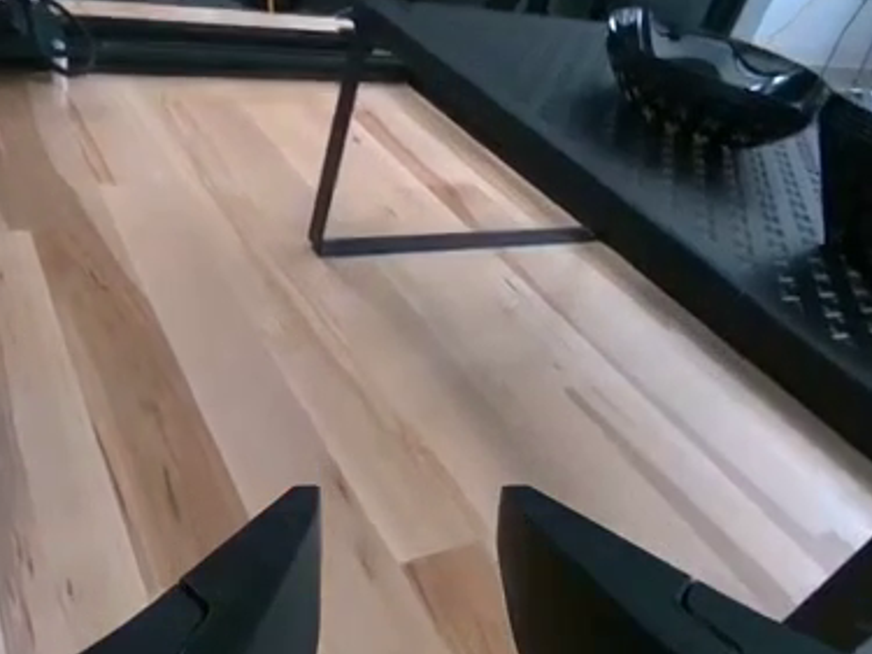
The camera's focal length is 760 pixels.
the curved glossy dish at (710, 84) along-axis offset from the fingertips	183 mm.
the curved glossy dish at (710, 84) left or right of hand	Right.
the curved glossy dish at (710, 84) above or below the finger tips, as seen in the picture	Above.
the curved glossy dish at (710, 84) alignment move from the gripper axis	Right: 111 mm, then up: 64 mm.
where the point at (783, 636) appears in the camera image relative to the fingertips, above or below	Below.
